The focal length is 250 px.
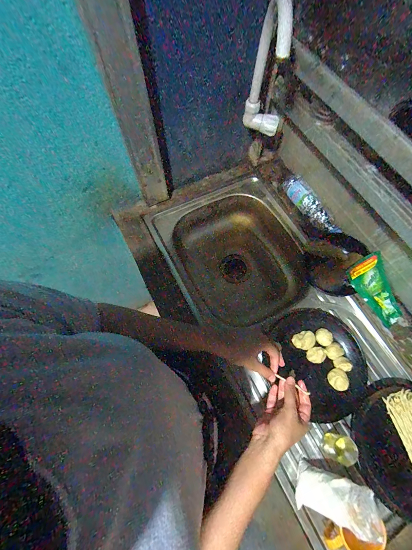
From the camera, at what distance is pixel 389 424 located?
1.838 feet

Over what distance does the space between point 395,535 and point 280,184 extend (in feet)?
2.92

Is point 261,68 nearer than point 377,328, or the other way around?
point 261,68

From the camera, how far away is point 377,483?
529 millimetres

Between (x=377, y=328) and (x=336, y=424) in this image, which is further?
(x=377, y=328)

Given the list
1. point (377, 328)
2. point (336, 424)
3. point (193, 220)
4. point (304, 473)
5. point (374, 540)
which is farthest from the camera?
point (193, 220)

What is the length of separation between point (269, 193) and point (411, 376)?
2.122 feet

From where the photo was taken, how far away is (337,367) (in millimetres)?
599

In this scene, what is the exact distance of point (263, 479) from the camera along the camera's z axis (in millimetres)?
346

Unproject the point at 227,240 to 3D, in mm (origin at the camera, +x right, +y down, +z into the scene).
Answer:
(74, -116, 851)

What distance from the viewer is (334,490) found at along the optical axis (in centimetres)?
46.5

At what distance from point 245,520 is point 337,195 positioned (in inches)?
28.62

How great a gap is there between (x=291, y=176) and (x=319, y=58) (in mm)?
320

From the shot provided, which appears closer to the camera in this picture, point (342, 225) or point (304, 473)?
point (304, 473)

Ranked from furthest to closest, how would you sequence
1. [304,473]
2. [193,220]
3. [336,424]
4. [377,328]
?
[193,220] → [377,328] → [336,424] → [304,473]

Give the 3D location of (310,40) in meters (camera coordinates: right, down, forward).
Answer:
(0.202, -0.451, 0.480)

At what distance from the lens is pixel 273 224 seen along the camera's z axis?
0.82m

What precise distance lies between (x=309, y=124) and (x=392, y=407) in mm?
700

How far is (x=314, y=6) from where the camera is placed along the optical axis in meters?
0.44

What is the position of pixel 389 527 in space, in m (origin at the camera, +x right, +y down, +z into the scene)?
(0.375, 0.513, 0.494)

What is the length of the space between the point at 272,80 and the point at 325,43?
11.1 centimetres

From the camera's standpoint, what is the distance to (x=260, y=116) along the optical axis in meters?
0.62

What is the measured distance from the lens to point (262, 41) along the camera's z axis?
1.604 ft
